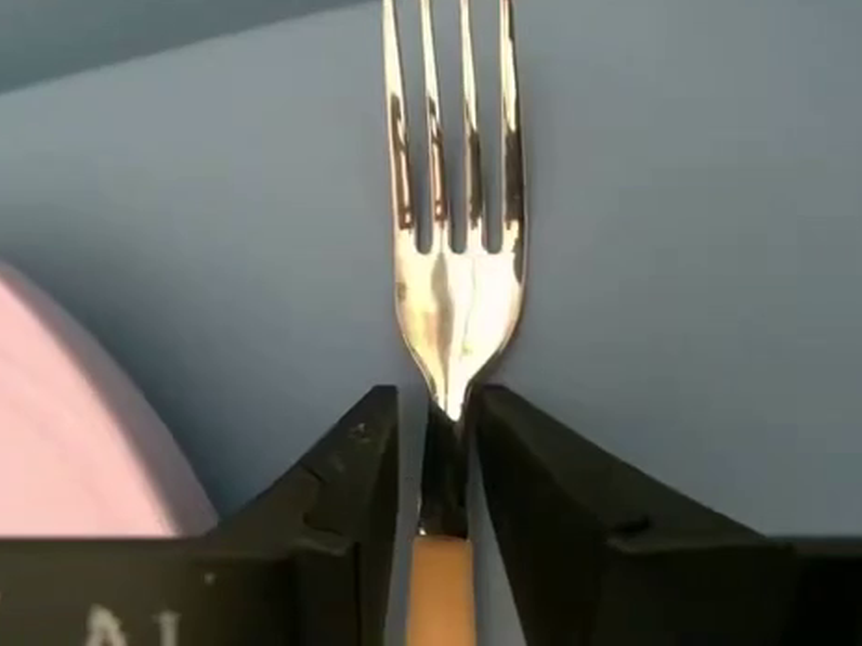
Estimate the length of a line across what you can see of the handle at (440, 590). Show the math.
Actual size ≈ 1.1 cm
Edge pixels: (411, 590), (472, 590)
Size in the image = 472 - 411 = 61 px
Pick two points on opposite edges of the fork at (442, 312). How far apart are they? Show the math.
Actual size ≈ 2.3 cm
Edge pixels: (398, 314), (520, 309)
Size in the image = √((520 - 398)² + (314 - 309)²) = 122 px
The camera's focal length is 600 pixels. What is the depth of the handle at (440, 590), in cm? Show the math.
Distance = focal length · actual size / size in the image = 600 · 1.1 / 61 = 10.8 cm
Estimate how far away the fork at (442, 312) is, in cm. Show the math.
Distance = focal length · actual size / size in the image = 600 · 2.3 / 122 = 11.3 cm
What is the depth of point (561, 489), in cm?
6.9
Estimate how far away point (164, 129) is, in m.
0.138
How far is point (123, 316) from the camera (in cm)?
14.0
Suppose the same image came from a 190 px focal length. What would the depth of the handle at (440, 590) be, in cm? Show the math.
Distance = focal length · actual size / size in the image = 190 · 1.1 / 61 = 3.4 cm
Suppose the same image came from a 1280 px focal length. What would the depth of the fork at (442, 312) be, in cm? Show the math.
Distance = focal length · actual size / size in the image = 1280 · 2.3 / 122 = 24.1 cm
